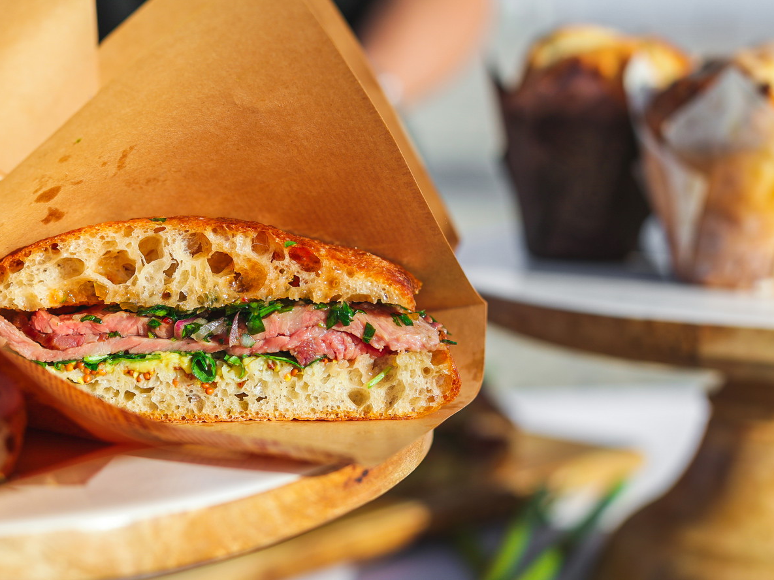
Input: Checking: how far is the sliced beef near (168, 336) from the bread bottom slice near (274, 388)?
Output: 3.1 cm
